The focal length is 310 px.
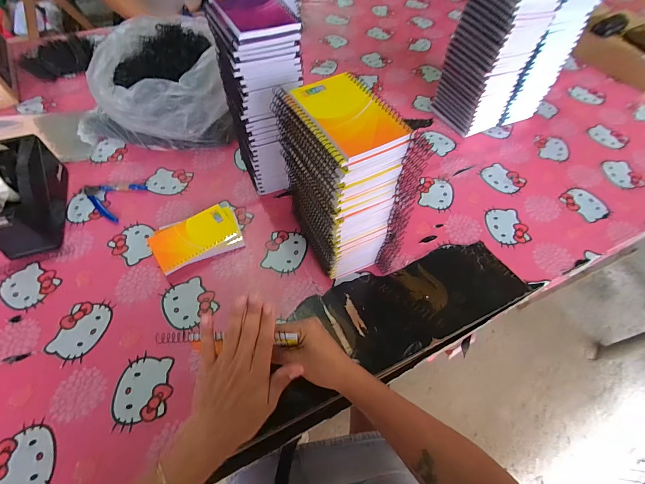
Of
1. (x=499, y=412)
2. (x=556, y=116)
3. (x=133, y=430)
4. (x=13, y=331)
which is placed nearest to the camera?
(x=133, y=430)

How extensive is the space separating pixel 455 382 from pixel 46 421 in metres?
1.29

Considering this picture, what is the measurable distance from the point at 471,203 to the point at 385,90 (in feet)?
1.34

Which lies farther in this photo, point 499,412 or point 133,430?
point 499,412

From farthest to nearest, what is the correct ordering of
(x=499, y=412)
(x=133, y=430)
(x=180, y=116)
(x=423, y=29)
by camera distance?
1. (x=499, y=412)
2. (x=423, y=29)
3. (x=180, y=116)
4. (x=133, y=430)

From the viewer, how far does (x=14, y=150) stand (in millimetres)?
548

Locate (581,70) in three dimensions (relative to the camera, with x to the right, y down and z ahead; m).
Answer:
(0.757, -0.499, 0.917)

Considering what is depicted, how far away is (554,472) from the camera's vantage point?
115.3 cm

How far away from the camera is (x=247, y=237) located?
554 millimetres

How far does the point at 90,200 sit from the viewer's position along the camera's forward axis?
0.60 metres

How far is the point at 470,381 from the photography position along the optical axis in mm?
1266

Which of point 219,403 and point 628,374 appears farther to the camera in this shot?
point 628,374

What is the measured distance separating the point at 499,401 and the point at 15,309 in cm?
150.0

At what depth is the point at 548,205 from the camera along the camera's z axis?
616 millimetres

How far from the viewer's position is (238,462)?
39.5cm

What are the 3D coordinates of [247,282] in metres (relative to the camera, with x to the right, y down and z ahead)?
(-0.120, 0.065, 0.505)

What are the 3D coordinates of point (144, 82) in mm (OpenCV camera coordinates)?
(-321, -287, 566)

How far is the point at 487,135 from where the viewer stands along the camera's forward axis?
0.73 m

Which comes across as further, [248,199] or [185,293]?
[248,199]

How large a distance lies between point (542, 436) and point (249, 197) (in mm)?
1434

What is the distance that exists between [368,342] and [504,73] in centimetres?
58.0

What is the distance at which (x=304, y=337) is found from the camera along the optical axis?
0.39 meters

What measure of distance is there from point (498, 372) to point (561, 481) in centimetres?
39.3
